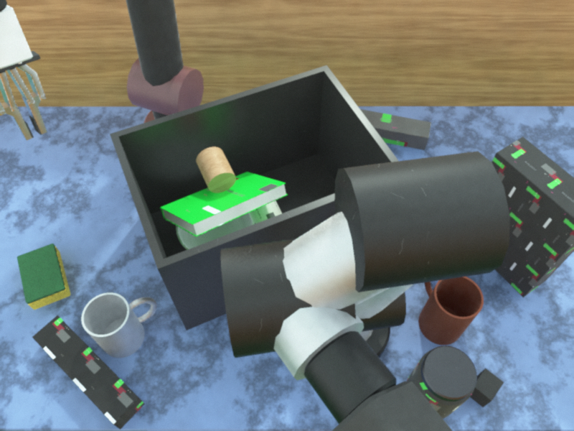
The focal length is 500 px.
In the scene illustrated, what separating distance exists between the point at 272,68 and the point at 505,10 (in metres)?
0.531

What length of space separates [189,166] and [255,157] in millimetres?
133

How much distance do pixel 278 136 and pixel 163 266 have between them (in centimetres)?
38.8

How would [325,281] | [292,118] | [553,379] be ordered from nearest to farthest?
[325,281] → [553,379] → [292,118]

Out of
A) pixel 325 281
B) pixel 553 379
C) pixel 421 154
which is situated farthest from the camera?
pixel 421 154

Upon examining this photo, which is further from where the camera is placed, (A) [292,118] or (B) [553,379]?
(A) [292,118]

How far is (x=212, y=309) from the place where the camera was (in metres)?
0.820

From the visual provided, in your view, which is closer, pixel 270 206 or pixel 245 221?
pixel 270 206

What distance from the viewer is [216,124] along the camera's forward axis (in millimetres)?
855

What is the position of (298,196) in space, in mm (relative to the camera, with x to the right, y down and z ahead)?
(23, -37, 987)

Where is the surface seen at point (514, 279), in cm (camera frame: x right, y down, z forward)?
(39.0, 10.9, 86.4)

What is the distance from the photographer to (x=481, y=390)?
0.744 metres

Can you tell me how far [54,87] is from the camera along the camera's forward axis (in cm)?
127.6

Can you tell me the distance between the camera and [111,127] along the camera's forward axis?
1.094 m

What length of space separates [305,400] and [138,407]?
25.3 cm

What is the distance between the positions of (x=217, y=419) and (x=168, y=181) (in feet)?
1.359

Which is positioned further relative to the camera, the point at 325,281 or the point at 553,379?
the point at 553,379

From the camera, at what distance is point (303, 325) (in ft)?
1.429

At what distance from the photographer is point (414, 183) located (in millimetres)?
384

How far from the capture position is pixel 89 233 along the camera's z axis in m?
0.945

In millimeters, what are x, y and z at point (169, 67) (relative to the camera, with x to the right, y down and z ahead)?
(-211, -267, 908)

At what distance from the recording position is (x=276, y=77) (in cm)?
124.7

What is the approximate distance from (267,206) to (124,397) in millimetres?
375
